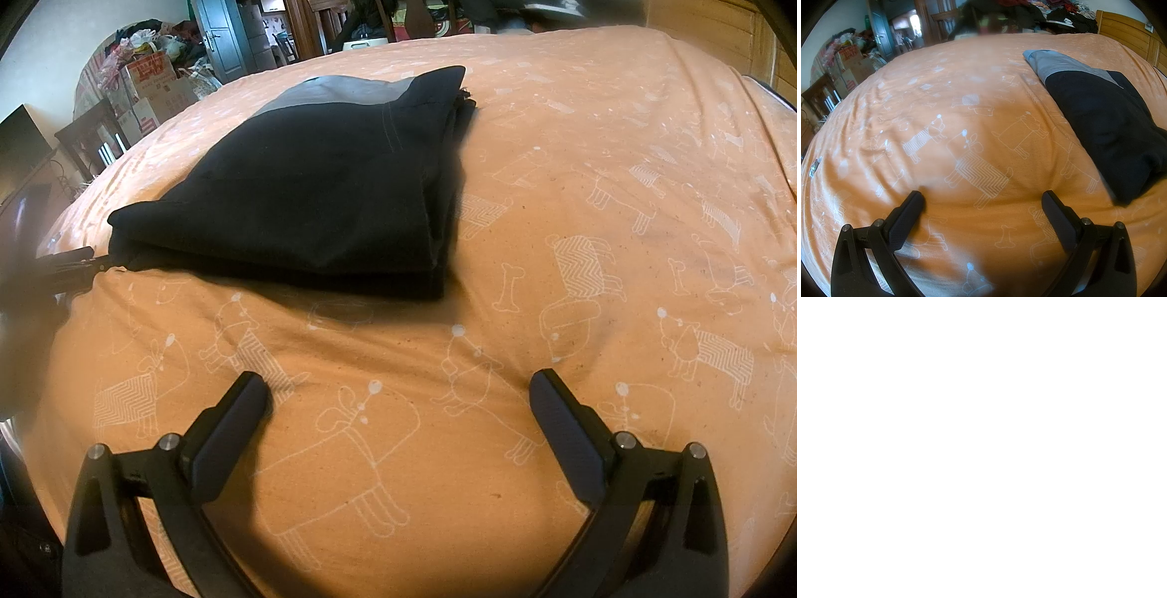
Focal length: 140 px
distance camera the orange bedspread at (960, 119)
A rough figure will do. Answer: I'd estimate 15 cm.
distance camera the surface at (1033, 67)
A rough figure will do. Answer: I'd estimate 24 cm.
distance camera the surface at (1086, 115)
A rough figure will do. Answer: I'd estimate 12 cm.
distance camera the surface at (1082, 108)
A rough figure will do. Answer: I'd estimate 13 cm.
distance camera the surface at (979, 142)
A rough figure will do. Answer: I'd estimate 12 cm.
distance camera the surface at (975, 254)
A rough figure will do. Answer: I'd estimate 7 cm.
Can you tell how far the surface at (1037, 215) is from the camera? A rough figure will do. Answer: Approximately 9 cm.
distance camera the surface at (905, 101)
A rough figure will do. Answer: 21 cm or so.
